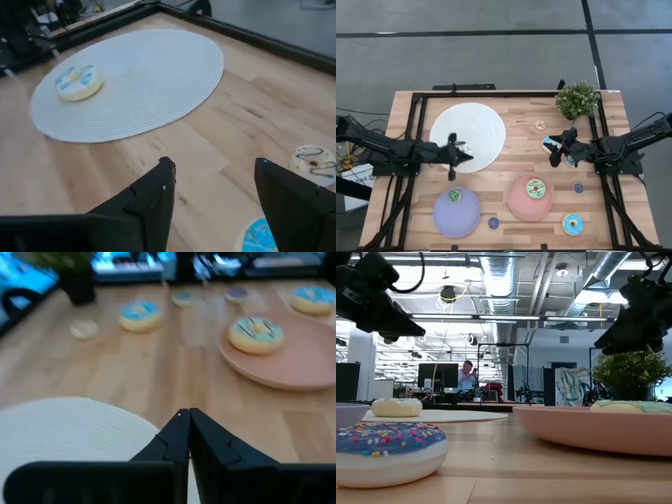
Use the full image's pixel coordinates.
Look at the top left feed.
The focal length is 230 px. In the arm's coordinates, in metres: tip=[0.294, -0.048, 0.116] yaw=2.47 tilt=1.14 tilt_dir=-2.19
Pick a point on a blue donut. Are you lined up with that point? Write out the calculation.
Blue donut: at (260, 234)
Spot straight below the gripper: (223, 250)
Offset right in the image ≈ 0.030 m
Offset up in the image ≈ 0.002 m
Image right, in the arm's axes = (cos(yaw), sin(yaw)) = (cos(2.47), sin(2.47)) = (-0.783, 0.622)
Image up, in the arm's axes = (-sin(yaw), cos(yaw)) = (-0.622, -0.783)
Move = offset right × image right + offset up × image up = 0.030 × (-0.783, 0.622) + 0.002 × (-0.622, -0.783) = (-0.025, 0.017) m
New position = tip + move = (0.294, -0.048) + (-0.025, 0.017) = (0.269, -0.031) m
Length of the move = √((-0.025)² + 0.017²) = 0.030 m
Lined up (within 0.02 m)? 0.030 ≥ 0.02, so no
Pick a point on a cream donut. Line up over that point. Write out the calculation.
Cream donut: at (313, 164)
Spot straight below the gripper: (223, 250)
Offset right in the image ≈ 0.099 m
Offset up in the image ≈ 0.072 m
Image right, in the arm's axes = (cos(yaw), sin(yaw)) = (cos(2.47), sin(2.47)) = (-0.783, 0.622)
Image up, in the arm's axes = (-sin(yaw), cos(yaw)) = (-0.622, -0.783)
Move = offset right × image right + offset up × image up = 0.099 × (-0.783, 0.622) + 0.072 × (-0.622, -0.783) = (-0.122, 0.005) m
New position = tip + move = (0.294, -0.048) + (-0.122, 0.005) = (0.172, -0.043) m
Length of the move = √((-0.122)² + 0.005²) = 0.122 m
Lined up before the move (within 0.02 m)? 0.122 ≥ 0.02, so no
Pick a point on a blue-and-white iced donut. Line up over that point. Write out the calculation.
Blue-and-white iced donut: at (79, 82)
Spot straight below the gripper: (223, 250)
Offset right in the image ≈ -0.222 m
Offset up in the image ≈ 0.259 m
Image right, in the arm's axes = (cos(yaw), sin(yaw)) = (cos(2.47), sin(2.47)) = (-0.783, 0.622)
Image up, in the arm's axes = (-sin(yaw), cos(yaw)) = (-0.622, -0.783)
Move = offset right × image right + offset up × image up = -0.222 × (-0.783, 0.622) + 0.259 × (-0.622, -0.783) = (0.013, -0.341) m
New position = tip + move = (0.294, -0.048) + (0.013, -0.341) = (0.307, -0.389) m
Length of the move = √(0.013² + (-0.341)²) = 0.341 m
Lined up before the move (within 0.02 m)? 0.341 ≥ 0.02, so no
